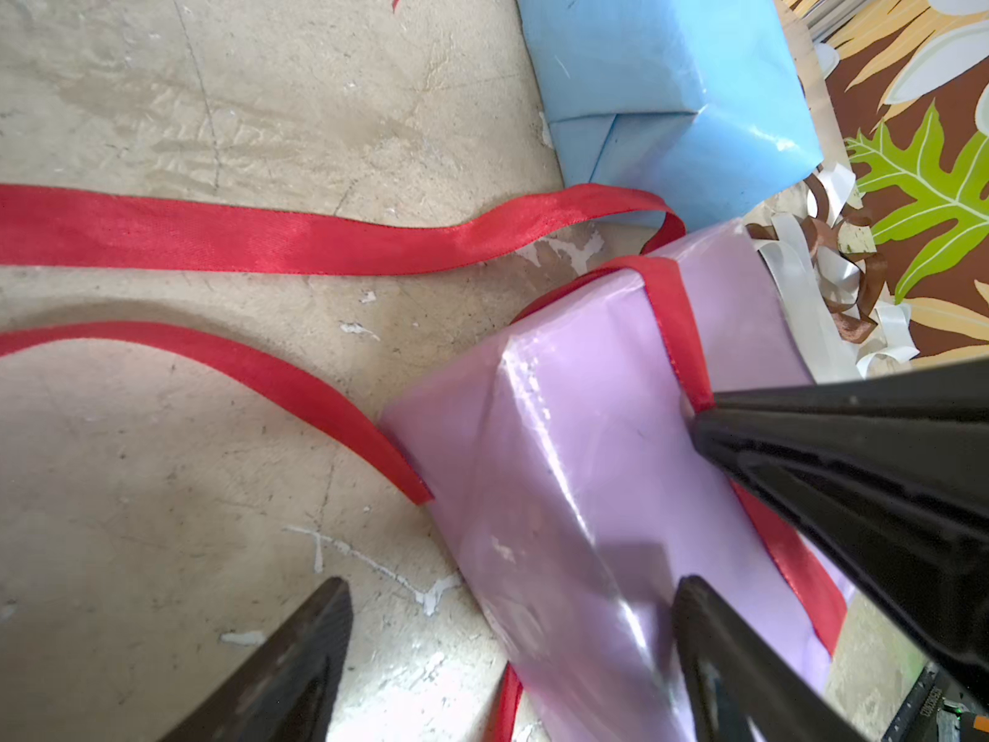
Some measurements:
lateral correction for the lilac gift box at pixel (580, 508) = right
